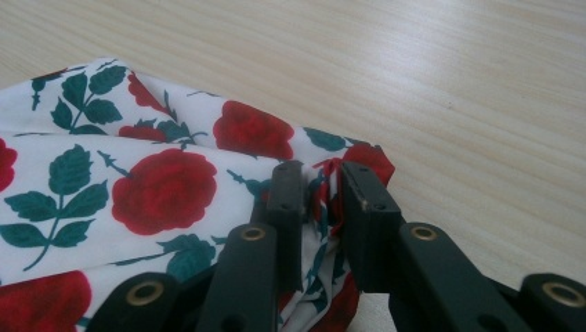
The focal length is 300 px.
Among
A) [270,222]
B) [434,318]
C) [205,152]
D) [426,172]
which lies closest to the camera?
[434,318]

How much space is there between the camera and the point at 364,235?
0.242 feet

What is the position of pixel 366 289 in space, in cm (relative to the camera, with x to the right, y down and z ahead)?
(1.9, 3.2, 7.8)

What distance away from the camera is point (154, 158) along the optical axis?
11.6 centimetres

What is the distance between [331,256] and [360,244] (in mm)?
18

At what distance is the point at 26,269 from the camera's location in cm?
9.5

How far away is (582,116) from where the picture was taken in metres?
0.151

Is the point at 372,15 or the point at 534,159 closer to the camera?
the point at 534,159

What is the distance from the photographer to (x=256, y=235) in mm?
70

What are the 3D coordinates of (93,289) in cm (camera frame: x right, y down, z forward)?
(-6.1, 3.8, 9.1)

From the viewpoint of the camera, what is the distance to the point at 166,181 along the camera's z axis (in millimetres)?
111

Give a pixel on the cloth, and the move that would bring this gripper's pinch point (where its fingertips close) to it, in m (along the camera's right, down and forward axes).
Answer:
(138, 187), offset (-0.066, 0.001, -0.001)

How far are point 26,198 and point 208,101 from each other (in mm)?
77

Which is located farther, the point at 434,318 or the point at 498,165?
the point at 498,165

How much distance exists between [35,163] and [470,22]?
0.247 metres

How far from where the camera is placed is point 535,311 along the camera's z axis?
5.3 centimetres

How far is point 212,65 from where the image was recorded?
0.178 metres

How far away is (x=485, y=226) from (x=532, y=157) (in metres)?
0.047
